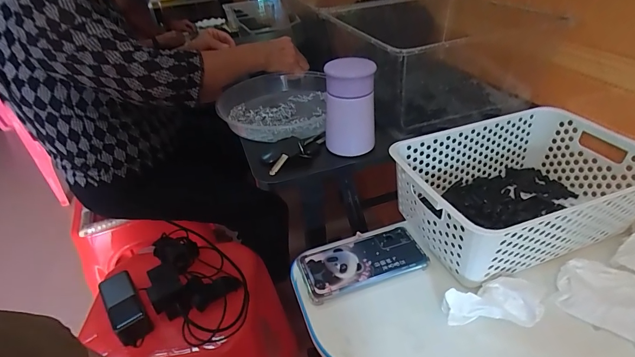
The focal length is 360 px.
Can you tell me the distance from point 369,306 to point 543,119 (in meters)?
0.445

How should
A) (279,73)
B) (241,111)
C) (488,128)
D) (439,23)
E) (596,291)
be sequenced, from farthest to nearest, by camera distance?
(439,23), (279,73), (241,111), (488,128), (596,291)

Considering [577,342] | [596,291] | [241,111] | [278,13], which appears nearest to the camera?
[577,342]

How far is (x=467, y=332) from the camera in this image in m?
0.399

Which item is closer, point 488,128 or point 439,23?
point 488,128

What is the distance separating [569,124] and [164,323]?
782 millimetres

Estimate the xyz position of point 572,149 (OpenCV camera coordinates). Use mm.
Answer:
(421, -48, 591)

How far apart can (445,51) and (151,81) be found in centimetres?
69.4

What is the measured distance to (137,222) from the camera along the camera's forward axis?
2.931ft

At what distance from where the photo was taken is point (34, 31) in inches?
25.99

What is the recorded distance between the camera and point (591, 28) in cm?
55.1

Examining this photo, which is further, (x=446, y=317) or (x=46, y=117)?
(x=46, y=117)

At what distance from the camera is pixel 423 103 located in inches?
28.14

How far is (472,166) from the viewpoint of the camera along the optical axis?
610 mm

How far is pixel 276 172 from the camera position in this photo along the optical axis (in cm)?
51.6

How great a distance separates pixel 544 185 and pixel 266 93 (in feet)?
1.805

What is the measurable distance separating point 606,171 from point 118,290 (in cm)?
85.8

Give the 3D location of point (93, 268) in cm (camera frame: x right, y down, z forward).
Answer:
(-58.5, 23.4, 93.6)

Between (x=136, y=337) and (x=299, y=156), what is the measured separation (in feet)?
1.396

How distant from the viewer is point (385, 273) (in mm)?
472

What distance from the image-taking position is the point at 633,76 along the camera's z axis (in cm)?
51.7

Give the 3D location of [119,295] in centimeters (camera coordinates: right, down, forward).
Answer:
(-37.1, 22.0, 67.1)

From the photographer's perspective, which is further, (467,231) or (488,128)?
(488,128)
